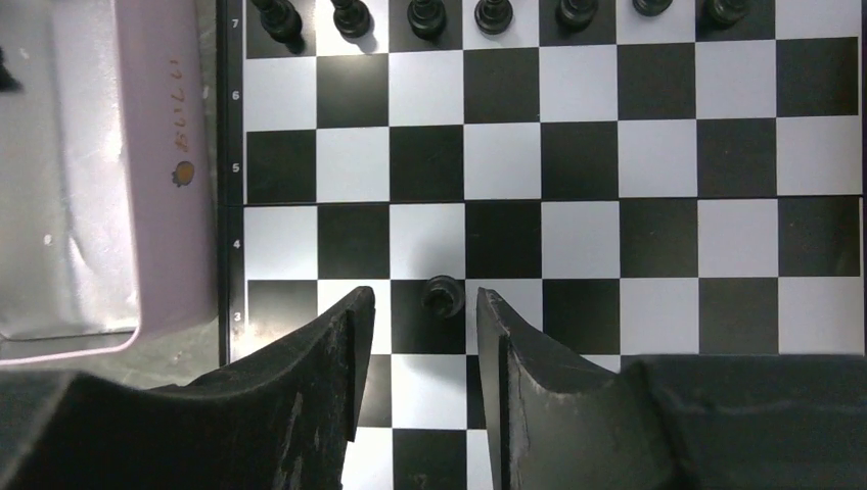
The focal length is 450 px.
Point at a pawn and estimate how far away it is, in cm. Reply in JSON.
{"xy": [353, 25], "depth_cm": 18.5}
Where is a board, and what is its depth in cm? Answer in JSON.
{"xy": [609, 168], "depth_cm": 18.2}
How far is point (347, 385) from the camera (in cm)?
10.8
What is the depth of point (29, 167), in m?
0.215
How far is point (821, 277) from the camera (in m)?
0.176
